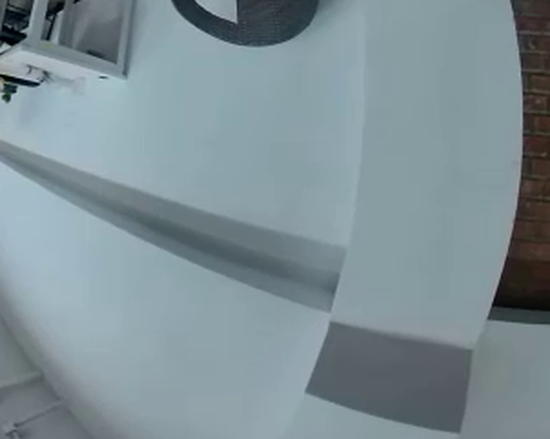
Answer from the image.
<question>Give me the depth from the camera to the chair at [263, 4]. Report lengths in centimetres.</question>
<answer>The chair at [263, 4] lies at roughly 78.8 cm from the camera.</answer>
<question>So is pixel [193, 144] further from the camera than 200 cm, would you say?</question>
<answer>no</answer>
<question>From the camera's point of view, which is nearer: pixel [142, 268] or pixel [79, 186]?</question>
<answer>The nearer to the camera, of pixel [142, 268] and pixel [79, 186], is pixel [142, 268].</answer>
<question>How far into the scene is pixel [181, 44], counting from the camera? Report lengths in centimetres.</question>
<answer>The range from the camera to pixel [181, 44] is 102.5 cm.</answer>
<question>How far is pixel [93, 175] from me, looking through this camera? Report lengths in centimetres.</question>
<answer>Seen from the camera, pixel [93, 175] lies at a depth of 134.3 cm.</answer>
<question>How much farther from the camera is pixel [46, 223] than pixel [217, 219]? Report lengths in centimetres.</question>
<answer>The offset in depth of pixel [46, 223] relative to pixel [217, 219] is 22.7 cm.</answer>
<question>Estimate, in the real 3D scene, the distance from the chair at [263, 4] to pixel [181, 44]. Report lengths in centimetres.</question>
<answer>Straight-line distance, the chair at [263, 4] to pixel [181, 44]: 46.5 cm.</answer>
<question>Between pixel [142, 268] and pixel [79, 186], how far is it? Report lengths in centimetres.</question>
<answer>The estimated distance from pixel [142, 268] to pixel [79, 186] is 81.0 cm.</answer>
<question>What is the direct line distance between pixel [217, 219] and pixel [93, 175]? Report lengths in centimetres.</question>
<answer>The distance separating pixel [217, 219] and pixel [93, 175] is roughly 85.0 cm.</answer>
